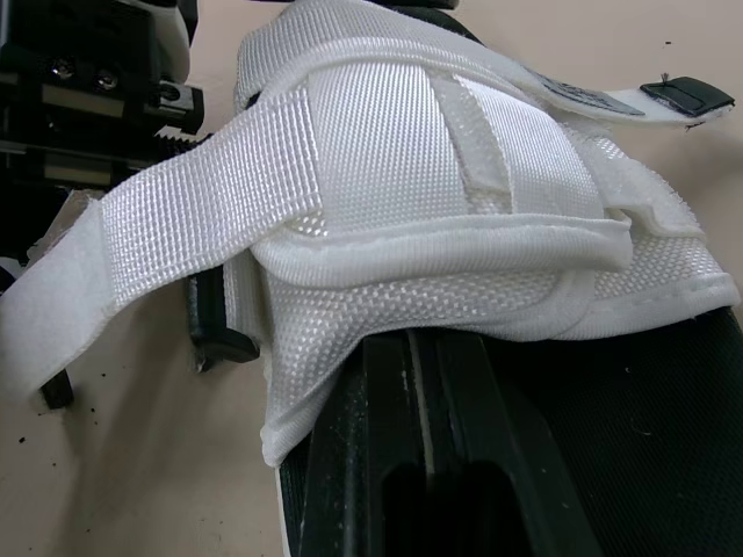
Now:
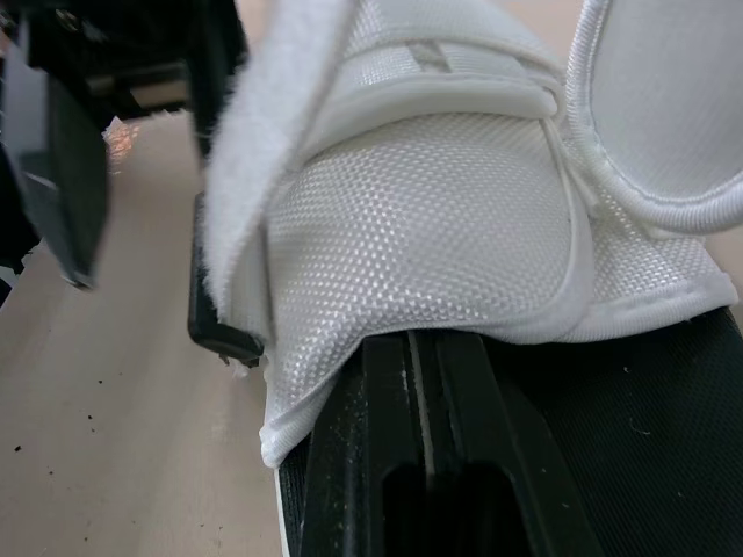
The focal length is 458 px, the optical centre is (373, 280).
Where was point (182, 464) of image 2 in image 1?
[184, 459]
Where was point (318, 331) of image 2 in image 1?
[315, 331]
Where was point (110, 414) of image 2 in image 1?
[113, 408]
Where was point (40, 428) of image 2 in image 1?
[43, 420]
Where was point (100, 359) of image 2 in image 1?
[102, 352]
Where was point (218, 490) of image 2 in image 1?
[219, 485]
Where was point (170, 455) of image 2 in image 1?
[171, 449]
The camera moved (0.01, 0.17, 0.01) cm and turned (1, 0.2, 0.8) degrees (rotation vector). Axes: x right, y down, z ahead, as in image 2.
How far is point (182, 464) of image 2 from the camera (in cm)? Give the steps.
In image 1: (184, 459)
Lens distortion: small
Corrected for the turn = (184, 459) rotated by (-1, -0.2, -0.8) degrees = (183, 471)
Shift in y = 471 - 464 = 7 px, too small to triangulate
Depth by eye: about 10.9 cm
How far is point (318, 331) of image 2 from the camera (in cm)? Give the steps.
In image 1: (315, 331)
Lens distortion: small
Corrected for the turn = (315, 331) rotated by (-1, -0.2, -0.8) degrees = (314, 340)
Shift in y = 340 - 331 = 9 px, too small to triangulate
Depth by eye: about 7.3 cm
